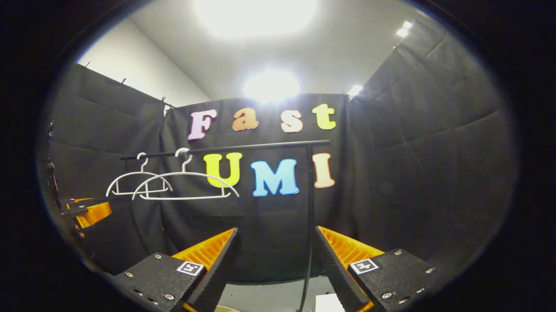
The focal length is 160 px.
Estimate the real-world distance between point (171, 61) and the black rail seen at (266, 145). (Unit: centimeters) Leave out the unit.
275.3
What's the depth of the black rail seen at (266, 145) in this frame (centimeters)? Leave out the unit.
43.3
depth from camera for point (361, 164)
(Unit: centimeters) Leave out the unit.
104.0
